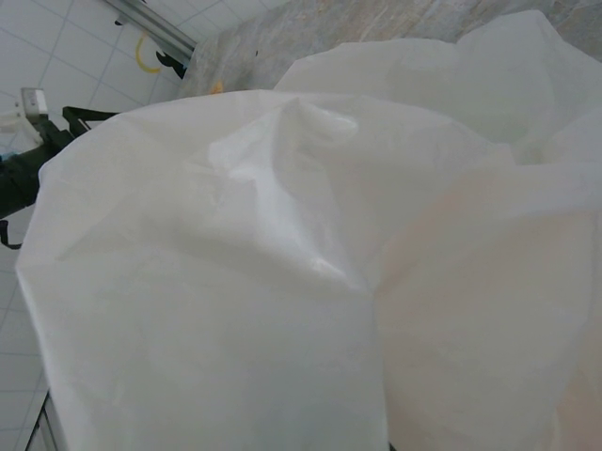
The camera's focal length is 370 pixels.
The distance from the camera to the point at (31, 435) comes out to 69.7 cm.
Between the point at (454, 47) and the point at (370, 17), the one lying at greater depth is the point at (370, 17).
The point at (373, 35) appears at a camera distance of 37.9 cm.
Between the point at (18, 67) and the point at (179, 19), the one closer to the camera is the point at (18, 67).
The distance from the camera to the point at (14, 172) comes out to 40.2 cm.
